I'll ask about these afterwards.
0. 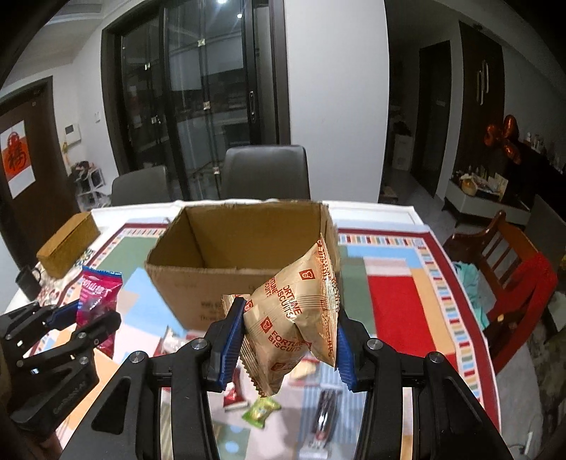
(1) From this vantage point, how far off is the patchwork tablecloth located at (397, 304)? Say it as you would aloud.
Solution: thirty-three centimetres
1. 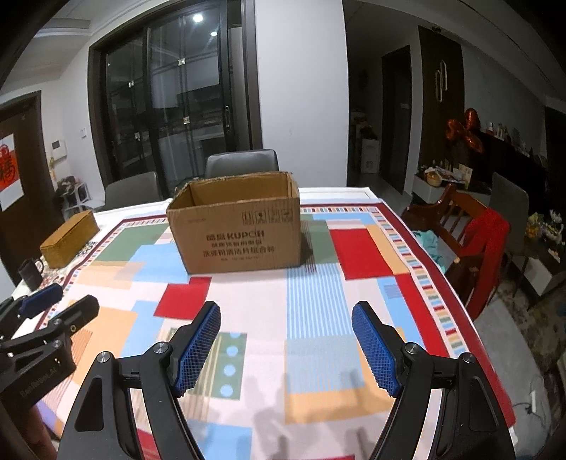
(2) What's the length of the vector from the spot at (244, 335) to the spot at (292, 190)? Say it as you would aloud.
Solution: twenty-eight centimetres
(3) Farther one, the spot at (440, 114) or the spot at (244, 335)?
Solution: the spot at (440, 114)
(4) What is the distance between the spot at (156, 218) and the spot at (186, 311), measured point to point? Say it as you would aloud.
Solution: forty-eight centimetres
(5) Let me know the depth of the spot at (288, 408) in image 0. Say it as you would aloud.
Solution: twenty-two centimetres
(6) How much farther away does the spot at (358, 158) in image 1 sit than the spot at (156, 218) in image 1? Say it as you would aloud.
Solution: two hundred sixty-two centimetres
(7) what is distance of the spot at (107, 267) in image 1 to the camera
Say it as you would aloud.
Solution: forty-four centimetres
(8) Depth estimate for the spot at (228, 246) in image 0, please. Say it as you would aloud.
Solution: thirty-seven centimetres
